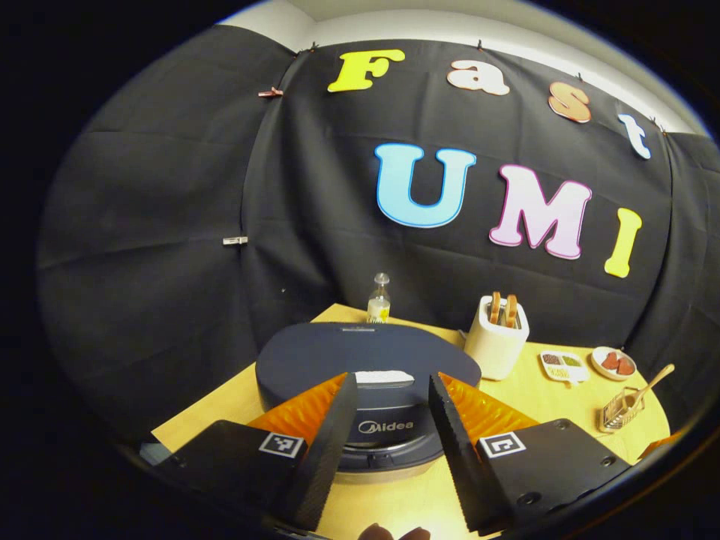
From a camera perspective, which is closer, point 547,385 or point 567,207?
point 547,385

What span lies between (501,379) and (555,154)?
0.83 meters

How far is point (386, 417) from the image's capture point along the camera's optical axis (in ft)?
0.43

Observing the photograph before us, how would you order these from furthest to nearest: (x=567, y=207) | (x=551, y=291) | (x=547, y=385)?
1. (x=551, y=291)
2. (x=567, y=207)
3. (x=547, y=385)

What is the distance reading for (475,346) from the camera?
0.48 m

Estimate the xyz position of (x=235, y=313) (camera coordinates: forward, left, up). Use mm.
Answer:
(874, 507, -189)

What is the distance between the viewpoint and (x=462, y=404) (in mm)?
97

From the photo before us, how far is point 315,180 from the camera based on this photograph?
81.7 centimetres

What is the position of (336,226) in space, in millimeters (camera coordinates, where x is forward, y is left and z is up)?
(832, 85, 169)

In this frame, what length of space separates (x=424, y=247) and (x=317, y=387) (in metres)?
0.69

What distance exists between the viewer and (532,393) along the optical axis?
39.4 cm

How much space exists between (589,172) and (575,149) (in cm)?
10.9

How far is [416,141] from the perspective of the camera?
2.266ft

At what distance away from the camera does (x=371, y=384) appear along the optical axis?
0.15 meters

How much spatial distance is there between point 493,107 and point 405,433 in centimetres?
98.9

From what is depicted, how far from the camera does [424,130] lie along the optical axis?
0.67 metres

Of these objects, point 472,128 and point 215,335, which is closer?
point 472,128

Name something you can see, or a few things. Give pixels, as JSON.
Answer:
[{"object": "rice cooker", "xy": [362, 359]}, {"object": "holder", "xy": [621, 410]}]
